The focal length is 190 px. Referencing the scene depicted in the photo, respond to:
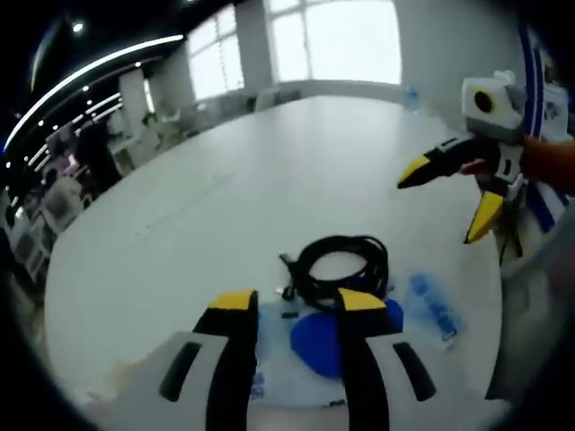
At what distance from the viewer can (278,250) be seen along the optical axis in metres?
0.242

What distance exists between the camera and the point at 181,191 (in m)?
0.399

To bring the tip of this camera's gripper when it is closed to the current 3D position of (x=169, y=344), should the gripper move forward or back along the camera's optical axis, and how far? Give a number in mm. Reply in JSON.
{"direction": "back", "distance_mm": 75}

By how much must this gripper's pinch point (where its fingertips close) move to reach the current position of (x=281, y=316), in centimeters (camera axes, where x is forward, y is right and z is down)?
(4.1, -1.1, 5.2)

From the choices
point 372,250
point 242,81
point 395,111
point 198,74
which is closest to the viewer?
point 372,250

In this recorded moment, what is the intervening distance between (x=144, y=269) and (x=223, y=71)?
145.78 inches

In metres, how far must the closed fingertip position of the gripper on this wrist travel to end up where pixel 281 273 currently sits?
0.094

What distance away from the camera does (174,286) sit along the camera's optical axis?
0.663ft

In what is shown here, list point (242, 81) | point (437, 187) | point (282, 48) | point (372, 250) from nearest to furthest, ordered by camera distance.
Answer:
point (372, 250), point (437, 187), point (282, 48), point (242, 81)

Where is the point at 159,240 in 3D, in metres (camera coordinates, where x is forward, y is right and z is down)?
(0.274, -0.242, 0.052)

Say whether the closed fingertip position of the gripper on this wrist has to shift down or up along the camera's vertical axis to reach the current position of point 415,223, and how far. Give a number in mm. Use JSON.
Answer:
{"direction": "up", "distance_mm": 32}

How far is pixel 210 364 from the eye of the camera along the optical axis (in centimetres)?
4.5

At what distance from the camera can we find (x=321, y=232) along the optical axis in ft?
0.855

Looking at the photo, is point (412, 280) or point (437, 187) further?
point (437, 187)

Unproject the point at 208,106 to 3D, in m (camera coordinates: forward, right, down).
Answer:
(2.078, -1.151, -1.391)

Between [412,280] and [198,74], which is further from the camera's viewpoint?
[198,74]

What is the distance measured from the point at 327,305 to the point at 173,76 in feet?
18.402

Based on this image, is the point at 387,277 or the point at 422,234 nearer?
the point at 387,277

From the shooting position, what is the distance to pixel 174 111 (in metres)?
3.933

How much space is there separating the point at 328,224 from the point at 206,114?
2.625m

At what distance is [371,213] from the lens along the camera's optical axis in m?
0.279

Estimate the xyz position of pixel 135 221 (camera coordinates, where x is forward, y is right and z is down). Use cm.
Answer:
(32.7, -37.2, 2.4)

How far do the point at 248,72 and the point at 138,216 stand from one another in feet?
9.921

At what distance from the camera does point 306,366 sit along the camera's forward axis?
0.124 meters

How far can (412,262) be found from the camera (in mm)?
200

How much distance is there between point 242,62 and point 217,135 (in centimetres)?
258.6

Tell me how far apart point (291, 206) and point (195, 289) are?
0.631ft
